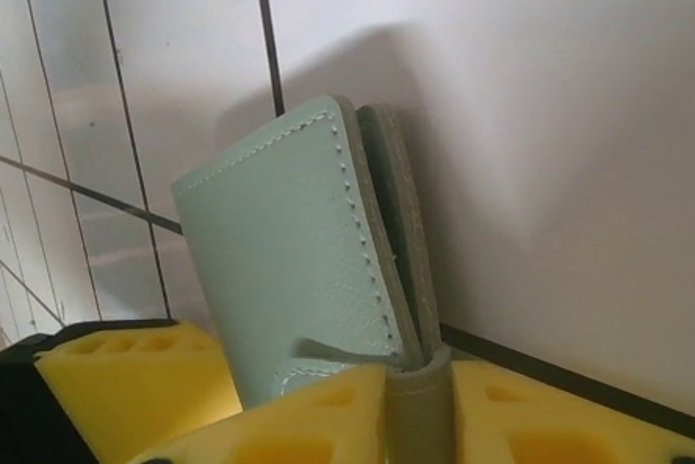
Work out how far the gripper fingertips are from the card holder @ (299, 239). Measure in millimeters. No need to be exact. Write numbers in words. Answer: thirty-five millimetres
